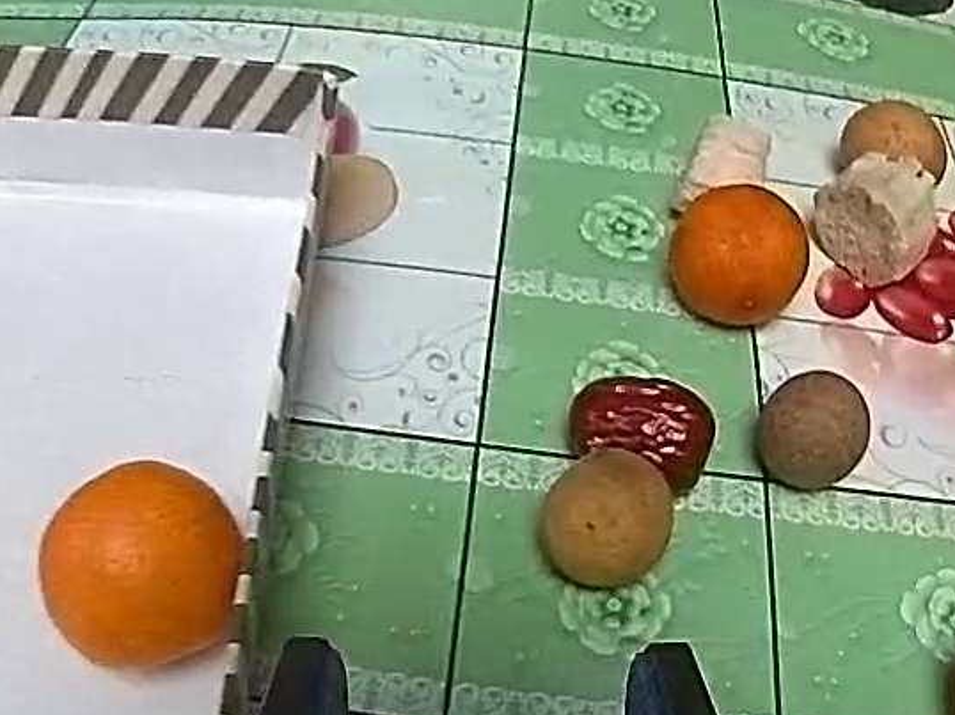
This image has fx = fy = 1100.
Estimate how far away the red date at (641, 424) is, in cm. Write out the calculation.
Actual size ~ 2.8 cm
Edges: (574, 399), (712, 452)
Size in pixels = sqrt((712 - 574)**2 + (452 - 399)**2) = 148 px
Distance = focal length * actual size / size in pixels = 1100 * 2.8 / 148 = 20.8 cm
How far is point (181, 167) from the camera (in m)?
0.242
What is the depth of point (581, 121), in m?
0.281
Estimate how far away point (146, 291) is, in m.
0.228
